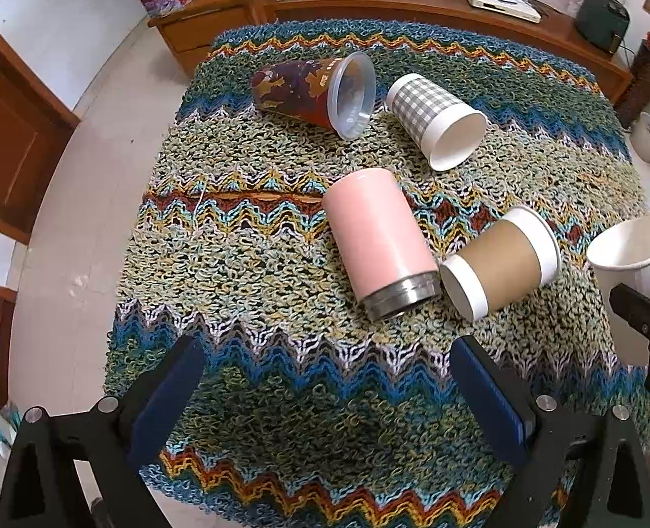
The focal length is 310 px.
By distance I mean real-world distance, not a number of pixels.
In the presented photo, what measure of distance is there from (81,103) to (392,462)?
2309mm

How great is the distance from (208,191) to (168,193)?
5.1 cm

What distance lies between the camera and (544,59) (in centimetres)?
30.5

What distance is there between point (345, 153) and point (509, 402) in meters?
0.267

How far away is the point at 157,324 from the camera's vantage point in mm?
265

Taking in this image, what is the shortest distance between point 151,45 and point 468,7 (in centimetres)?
196.7

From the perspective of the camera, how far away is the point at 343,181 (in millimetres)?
215

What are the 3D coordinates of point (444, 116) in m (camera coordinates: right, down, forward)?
(0.097, -0.119, 0.214)

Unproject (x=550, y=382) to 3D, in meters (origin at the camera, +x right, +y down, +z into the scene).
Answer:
(0.204, 0.109, 0.207)

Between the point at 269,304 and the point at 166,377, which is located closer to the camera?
the point at 166,377

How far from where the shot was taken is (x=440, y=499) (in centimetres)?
19.4

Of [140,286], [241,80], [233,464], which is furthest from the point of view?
[241,80]

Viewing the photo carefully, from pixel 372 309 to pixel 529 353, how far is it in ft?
0.510

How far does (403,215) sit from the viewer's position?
20.6 centimetres

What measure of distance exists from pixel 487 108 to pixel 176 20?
1.212 metres

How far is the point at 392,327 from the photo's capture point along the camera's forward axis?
0.242m

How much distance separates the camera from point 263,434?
228mm

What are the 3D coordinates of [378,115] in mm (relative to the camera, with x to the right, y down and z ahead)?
(57, -157, 295)

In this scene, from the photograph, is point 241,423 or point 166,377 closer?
point 166,377

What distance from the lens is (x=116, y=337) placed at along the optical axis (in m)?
0.266

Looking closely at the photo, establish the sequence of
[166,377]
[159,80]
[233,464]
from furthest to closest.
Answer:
1. [159,80]
2. [233,464]
3. [166,377]

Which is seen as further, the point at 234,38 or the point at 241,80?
the point at 234,38

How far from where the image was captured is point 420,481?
20.1cm
